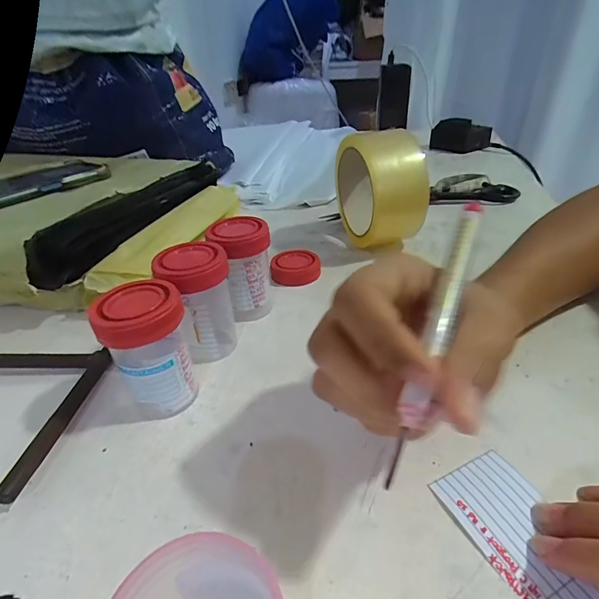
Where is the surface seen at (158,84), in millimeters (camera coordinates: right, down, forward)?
(-171, -261, 460)

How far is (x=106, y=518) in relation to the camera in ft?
0.543

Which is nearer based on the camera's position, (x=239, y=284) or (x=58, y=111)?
(x=239, y=284)

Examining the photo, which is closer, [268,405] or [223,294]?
[268,405]

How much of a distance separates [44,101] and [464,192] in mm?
507

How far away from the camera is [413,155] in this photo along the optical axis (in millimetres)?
327

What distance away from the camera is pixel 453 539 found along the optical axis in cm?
14.9

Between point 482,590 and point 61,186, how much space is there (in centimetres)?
44.2

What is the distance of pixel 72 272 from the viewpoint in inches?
10.93

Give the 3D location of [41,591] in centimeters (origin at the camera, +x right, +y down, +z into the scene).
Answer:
(-9.8, 11.1, 14.3)

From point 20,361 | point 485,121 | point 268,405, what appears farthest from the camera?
point 485,121

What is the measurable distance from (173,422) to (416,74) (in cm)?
81.6

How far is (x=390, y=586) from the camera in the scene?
5.41 inches

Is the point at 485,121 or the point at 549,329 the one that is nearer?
the point at 549,329

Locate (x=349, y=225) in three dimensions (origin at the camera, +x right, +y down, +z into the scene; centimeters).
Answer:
(5.0, -7.4, 37.8)

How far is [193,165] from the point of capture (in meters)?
0.406

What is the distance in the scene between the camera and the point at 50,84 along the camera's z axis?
427 mm

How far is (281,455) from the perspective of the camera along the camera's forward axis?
0.185 metres

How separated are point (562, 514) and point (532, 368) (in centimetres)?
9.7

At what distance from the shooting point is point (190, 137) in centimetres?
51.1

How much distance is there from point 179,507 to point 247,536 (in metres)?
0.034

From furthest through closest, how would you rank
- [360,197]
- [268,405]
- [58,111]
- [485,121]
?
[485,121], [58,111], [360,197], [268,405]

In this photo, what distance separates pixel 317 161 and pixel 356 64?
109.5cm
